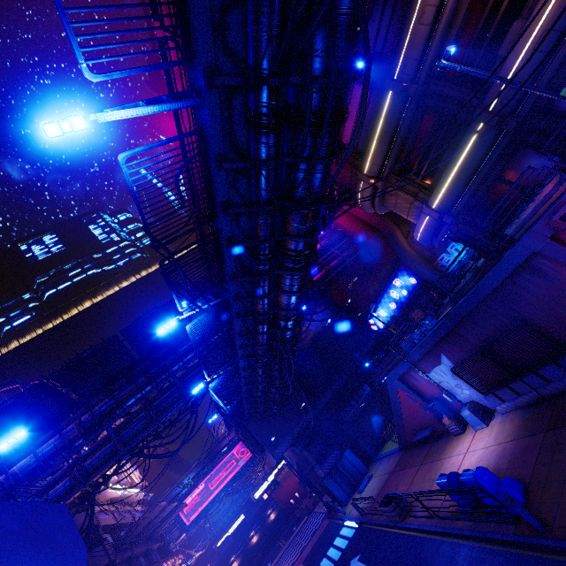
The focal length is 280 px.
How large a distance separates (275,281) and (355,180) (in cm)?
1144

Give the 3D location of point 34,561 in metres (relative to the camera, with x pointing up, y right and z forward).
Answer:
(-10.86, -9.72, 11.05)

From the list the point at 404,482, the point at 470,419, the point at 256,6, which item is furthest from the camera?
the point at 404,482

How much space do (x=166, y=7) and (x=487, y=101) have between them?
26.3m

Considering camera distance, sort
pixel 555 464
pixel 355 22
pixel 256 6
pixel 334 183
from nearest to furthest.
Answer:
pixel 256 6 < pixel 355 22 < pixel 555 464 < pixel 334 183

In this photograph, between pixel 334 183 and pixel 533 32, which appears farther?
pixel 334 183

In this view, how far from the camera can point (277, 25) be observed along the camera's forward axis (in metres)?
5.82

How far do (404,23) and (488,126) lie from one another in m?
6.37

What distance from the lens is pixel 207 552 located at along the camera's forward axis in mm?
55875

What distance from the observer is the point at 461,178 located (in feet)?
47.3

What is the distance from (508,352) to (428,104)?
12.4 meters

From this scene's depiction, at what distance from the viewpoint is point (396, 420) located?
21547 millimetres

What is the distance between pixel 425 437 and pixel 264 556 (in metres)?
52.3

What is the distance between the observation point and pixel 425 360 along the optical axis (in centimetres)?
1619

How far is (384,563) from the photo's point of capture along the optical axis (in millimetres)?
13852

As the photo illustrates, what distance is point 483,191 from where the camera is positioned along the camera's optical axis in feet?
49.2

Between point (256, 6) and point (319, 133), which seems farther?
point (319, 133)

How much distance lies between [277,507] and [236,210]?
234 feet

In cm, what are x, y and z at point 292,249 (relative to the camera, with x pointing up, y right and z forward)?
(132, 37, 1126)

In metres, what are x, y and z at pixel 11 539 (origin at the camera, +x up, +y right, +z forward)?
(-9.82, -10.36, 10.81)

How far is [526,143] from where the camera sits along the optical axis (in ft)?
41.2

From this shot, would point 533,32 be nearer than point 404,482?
Yes

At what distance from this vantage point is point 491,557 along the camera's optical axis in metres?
8.66
